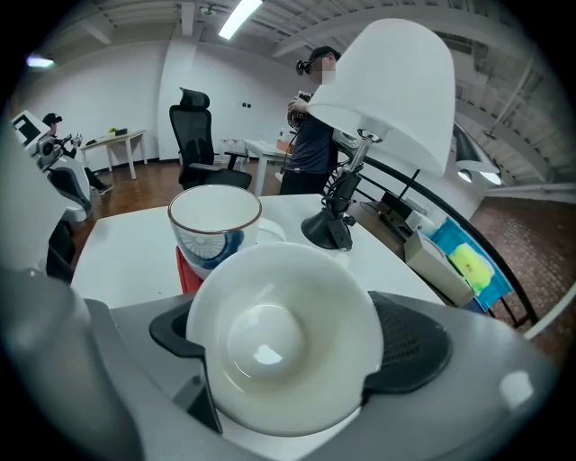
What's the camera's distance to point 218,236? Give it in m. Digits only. 0.081
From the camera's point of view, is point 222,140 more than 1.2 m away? yes
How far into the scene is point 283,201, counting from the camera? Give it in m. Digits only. 0.352
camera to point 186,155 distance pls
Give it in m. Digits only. 0.803
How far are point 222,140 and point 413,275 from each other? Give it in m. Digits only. 3.852
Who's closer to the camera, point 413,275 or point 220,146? point 413,275
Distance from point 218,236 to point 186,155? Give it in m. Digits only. 1.159
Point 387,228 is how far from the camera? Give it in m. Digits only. 0.421
